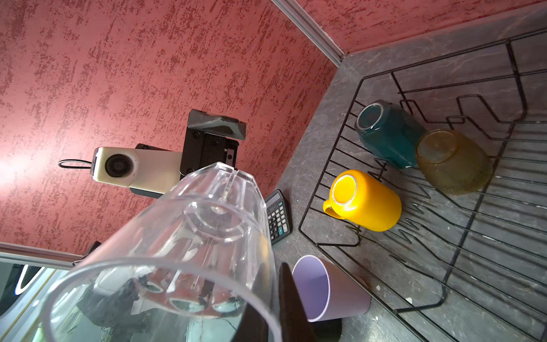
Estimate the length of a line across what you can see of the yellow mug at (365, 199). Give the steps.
True size ≈ 7.4 cm
Edges: (355, 223), (375, 179)
Apparent size = √((375 - 355)² + (223 - 179)²) = 48 px
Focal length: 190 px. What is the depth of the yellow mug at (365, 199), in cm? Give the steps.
Depth = focal length · true size / apparent size = 190 · 7.4 / 48 = 29.3 cm
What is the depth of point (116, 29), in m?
0.51
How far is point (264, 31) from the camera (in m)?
0.64
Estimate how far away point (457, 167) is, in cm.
24.0
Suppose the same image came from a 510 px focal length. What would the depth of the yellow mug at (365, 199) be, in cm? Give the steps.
Depth = focal length · true size / apparent size = 510 · 7.4 / 48 = 78.6 cm
